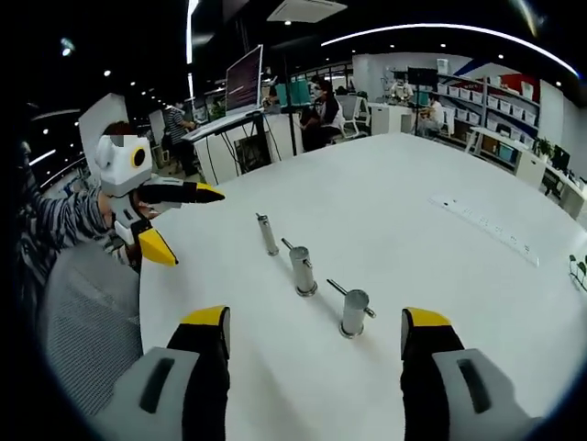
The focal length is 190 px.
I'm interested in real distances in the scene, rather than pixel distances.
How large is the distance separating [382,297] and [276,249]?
158 millimetres

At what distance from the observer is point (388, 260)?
9.59 inches

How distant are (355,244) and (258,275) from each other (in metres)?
0.144

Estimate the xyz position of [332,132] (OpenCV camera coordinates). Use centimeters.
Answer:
(33.1, -111.7, 216.1)

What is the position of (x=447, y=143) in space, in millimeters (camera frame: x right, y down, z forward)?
(2993, -1709, 3027)

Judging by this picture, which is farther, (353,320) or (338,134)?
(338,134)

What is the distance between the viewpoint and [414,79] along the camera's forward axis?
244.0 cm

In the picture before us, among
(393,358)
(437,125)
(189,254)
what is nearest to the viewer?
(393,358)

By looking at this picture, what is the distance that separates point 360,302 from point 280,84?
1.963 m

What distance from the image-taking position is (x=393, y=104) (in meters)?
3.315

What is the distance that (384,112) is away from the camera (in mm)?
2700

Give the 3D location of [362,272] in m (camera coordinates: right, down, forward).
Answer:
(0.073, 0.060, 0.235)

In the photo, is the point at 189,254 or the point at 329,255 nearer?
the point at 329,255

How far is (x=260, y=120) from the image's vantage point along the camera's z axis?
716 mm

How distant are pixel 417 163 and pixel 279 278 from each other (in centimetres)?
53.8

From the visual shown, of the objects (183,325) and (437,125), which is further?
(437,125)

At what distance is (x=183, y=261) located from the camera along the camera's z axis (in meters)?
0.282

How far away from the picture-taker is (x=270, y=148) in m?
1.988

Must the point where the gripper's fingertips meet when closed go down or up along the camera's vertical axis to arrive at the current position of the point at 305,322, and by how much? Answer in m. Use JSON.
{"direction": "down", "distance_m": 0.044}

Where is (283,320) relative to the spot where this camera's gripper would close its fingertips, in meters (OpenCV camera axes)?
(-0.028, 0.043, 0.069)

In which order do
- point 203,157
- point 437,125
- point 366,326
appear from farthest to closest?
1. point 437,125
2. point 203,157
3. point 366,326

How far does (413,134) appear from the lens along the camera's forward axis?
3055 mm

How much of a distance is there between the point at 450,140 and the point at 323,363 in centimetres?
470.7

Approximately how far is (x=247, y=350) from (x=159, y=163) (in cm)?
504.0

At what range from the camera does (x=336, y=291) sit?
0.218 metres

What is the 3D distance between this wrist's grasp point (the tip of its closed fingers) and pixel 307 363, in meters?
0.077

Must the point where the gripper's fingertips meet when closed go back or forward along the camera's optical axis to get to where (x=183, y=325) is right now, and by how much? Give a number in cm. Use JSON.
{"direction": "back", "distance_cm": 5.3}
